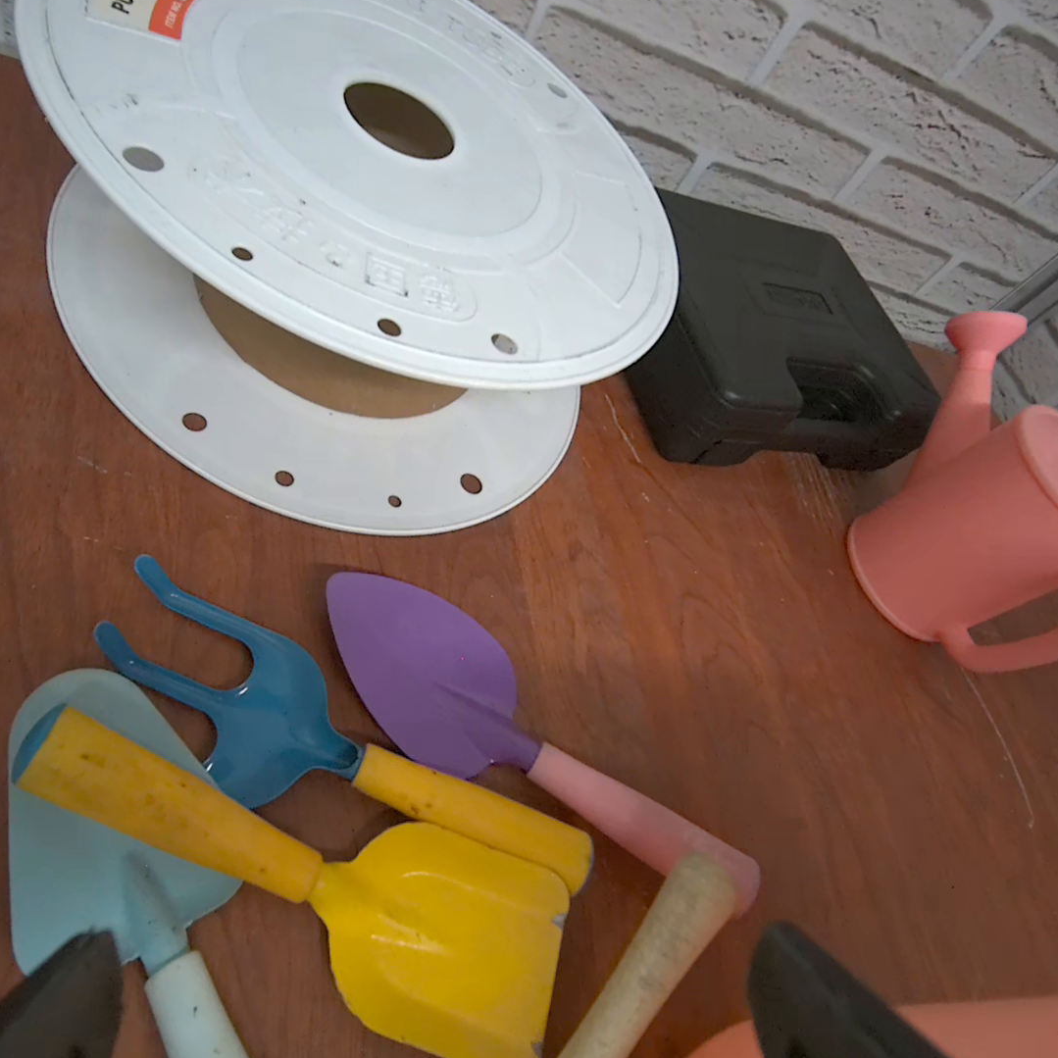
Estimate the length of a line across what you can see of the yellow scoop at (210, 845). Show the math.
True span ≈ 18.7 cm
Endpoints: (15, 765), (551, 987)
Span in the image = √((551 - 15)² + (987 - 765)²) = 580 px
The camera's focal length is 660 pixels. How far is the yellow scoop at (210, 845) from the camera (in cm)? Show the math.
Depth = focal length × true span / span in the image = 660 × 18.7 / 580 = 21.3 cm
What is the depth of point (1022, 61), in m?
0.469
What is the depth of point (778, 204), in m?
0.542
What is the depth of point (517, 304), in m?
0.271
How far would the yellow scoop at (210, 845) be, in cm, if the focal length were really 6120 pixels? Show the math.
Depth = focal length × true span / span in the image = 6120 × 18.7 / 580 = 197.3 cm
